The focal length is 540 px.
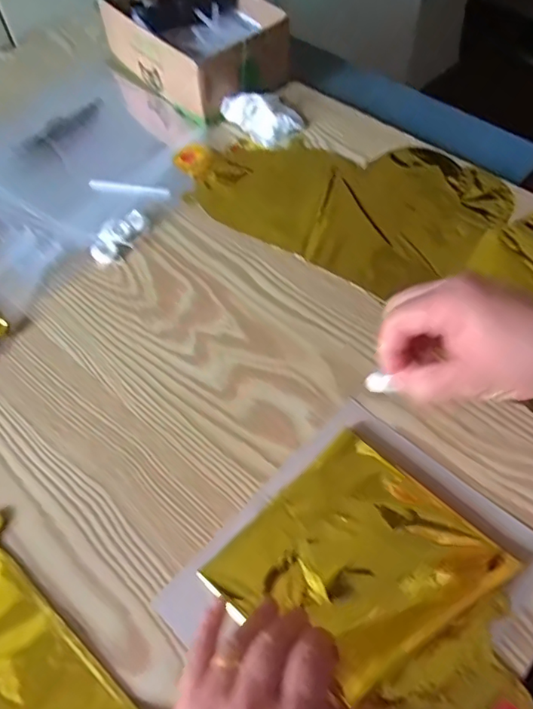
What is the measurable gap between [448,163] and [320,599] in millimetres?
427

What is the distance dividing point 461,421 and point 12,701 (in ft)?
1.071

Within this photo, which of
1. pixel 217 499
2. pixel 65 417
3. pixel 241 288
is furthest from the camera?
pixel 241 288

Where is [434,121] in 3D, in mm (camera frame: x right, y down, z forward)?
(188, -260, 610)

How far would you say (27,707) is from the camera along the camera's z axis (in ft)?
0.980

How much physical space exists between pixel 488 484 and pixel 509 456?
2.7cm

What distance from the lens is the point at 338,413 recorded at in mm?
393

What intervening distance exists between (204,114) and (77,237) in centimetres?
19.4

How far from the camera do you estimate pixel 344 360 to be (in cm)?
41.7

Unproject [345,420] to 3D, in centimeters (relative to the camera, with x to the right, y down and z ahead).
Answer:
(5.7, 4.8, 38.9)

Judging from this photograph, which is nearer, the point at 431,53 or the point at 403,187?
the point at 403,187

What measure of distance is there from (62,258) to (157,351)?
139 millimetres

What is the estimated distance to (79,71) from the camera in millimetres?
661

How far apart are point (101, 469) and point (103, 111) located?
428mm

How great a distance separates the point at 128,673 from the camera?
30.8 centimetres

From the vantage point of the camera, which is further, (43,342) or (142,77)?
(142,77)

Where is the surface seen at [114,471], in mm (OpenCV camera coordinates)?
(-105, 82, 379)

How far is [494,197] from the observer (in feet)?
1.663

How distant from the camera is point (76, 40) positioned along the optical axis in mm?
709

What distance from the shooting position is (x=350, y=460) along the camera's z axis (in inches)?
14.40

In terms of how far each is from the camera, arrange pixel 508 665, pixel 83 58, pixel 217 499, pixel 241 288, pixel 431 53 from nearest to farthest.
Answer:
pixel 508 665
pixel 217 499
pixel 241 288
pixel 83 58
pixel 431 53

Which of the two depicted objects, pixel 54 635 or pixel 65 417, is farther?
pixel 65 417

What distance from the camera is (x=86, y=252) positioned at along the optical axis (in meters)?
0.492
